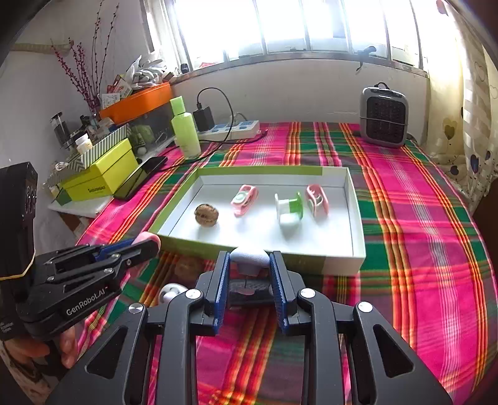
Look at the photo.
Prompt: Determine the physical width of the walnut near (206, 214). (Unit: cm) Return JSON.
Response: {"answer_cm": 3.1}

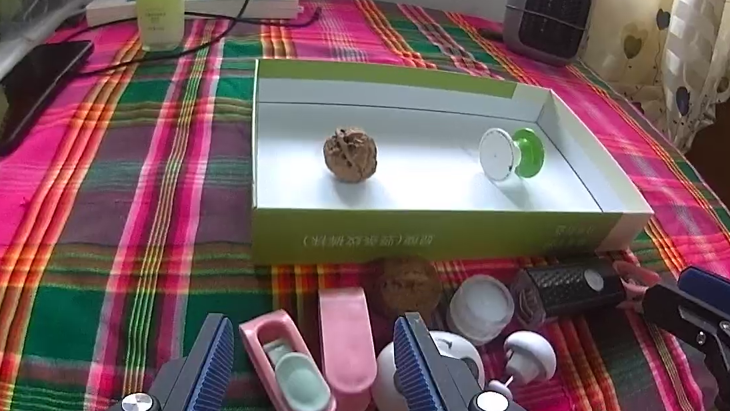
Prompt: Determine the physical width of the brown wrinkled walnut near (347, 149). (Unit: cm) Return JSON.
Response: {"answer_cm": 2.8}

